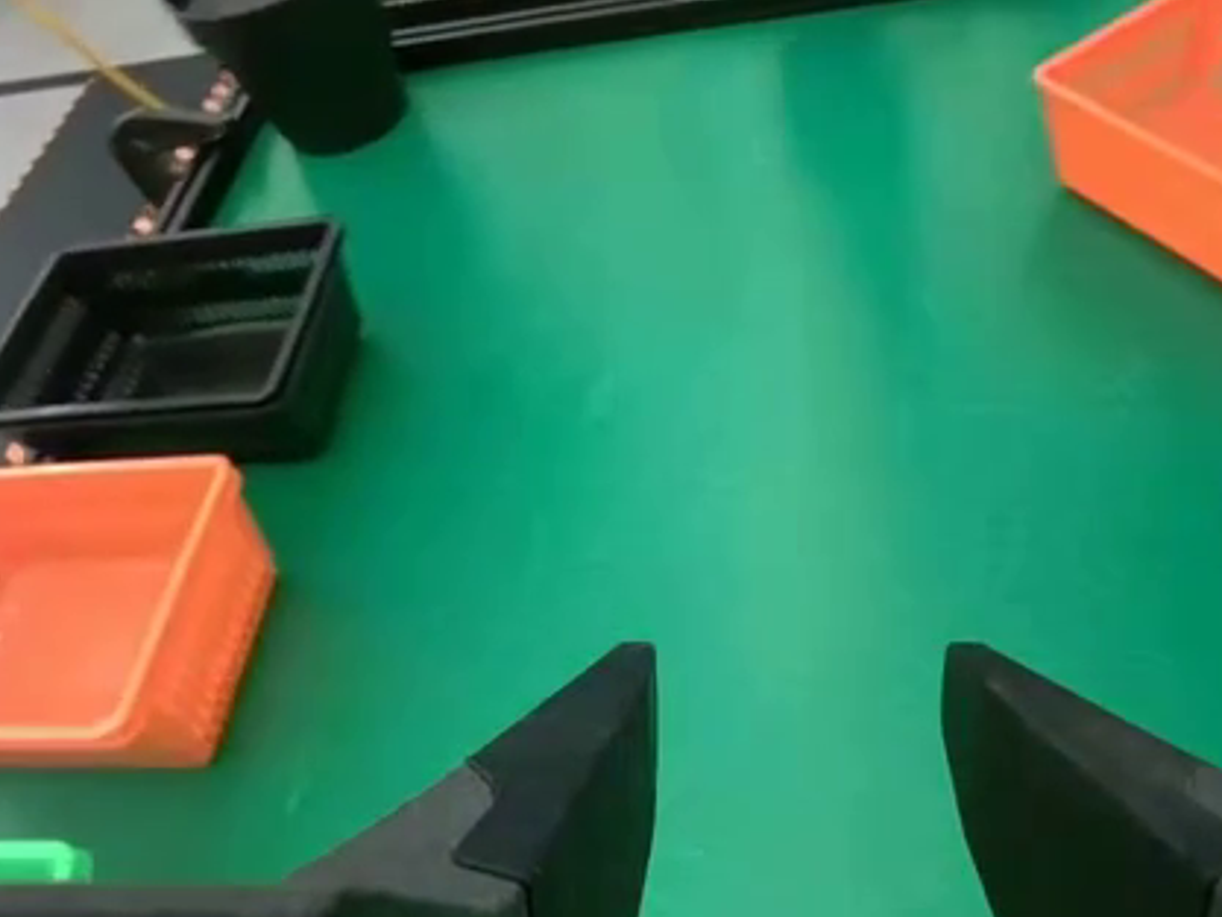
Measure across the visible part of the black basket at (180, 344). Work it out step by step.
True size: about 16.0 cm
Opposite edges: (4, 339), (358, 339)
Apparent size = 358 - 4 = 354 px
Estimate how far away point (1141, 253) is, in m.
0.42
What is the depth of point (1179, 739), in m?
0.30
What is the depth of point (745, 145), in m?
0.52
